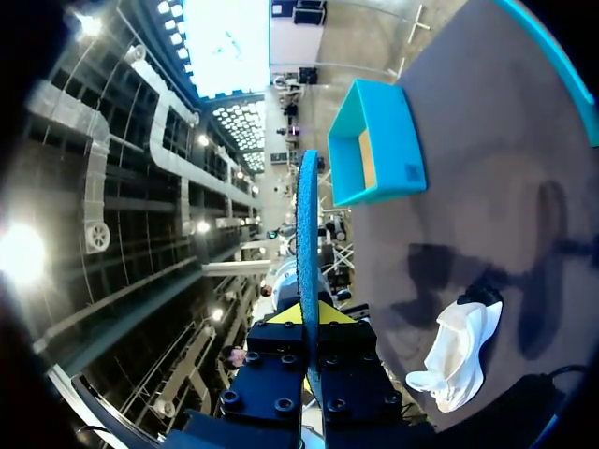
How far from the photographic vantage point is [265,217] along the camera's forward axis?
6965mm

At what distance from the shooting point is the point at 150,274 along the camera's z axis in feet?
11.743

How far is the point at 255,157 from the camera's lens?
7.098m

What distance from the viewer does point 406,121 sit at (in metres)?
0.396

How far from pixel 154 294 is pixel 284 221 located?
4.836 m

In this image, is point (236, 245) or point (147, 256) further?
point (236, 245)

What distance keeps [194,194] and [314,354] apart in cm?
710.2

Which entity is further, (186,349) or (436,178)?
(186,349)

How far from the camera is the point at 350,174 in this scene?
750mm

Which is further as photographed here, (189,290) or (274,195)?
(274,195)

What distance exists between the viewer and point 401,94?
0.396 meters

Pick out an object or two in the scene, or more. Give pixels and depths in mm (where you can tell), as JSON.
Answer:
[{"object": "shoe", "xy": [463, 351]}, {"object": "insole", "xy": [307, 243]}, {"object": "box", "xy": [384, 140], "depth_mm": 384}]

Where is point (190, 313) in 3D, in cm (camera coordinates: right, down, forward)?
(-365.7, 250.9, 468.5)

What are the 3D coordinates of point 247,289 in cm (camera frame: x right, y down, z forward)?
(-252.0, 230.2, 709.5)

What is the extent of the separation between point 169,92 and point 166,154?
77.68 inches

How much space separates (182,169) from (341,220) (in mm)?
4996

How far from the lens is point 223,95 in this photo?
551.6 centimetres

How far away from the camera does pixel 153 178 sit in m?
3.831
